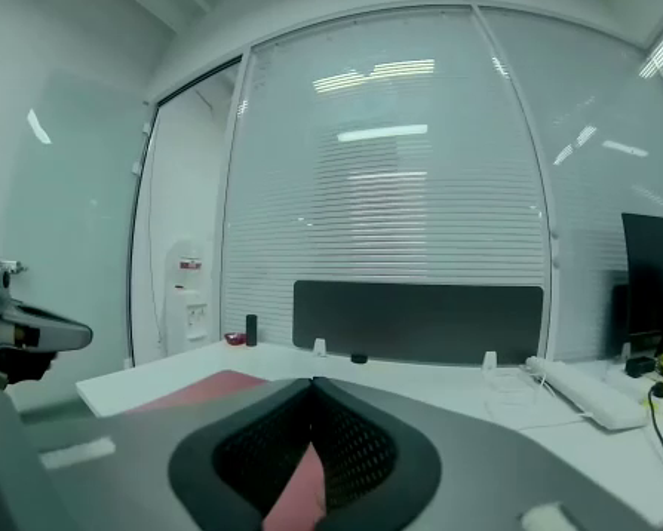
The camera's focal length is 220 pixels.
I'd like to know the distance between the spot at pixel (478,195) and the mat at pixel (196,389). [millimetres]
948 millimetres
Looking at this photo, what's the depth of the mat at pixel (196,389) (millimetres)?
416 millimetres
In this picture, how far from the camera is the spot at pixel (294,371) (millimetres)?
587 millimetres
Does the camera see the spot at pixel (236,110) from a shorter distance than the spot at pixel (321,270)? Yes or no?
no
